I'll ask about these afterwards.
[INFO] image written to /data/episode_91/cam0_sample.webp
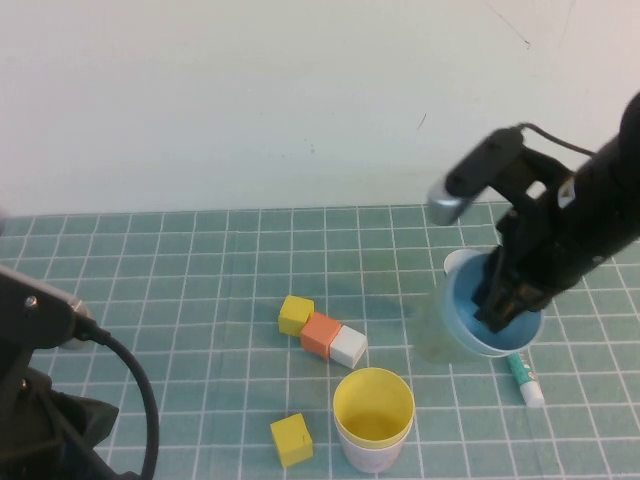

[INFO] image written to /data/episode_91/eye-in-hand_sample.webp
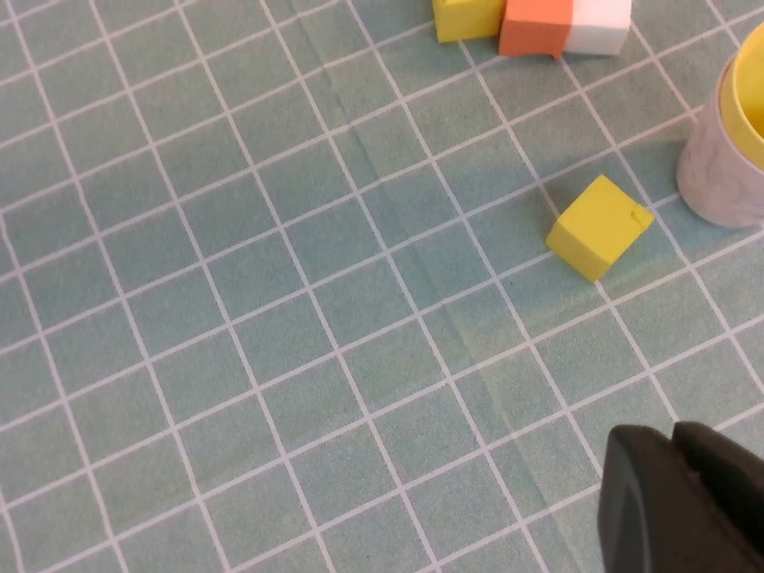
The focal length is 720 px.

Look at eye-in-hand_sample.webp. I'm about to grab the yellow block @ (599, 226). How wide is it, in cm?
around 4.7 cm
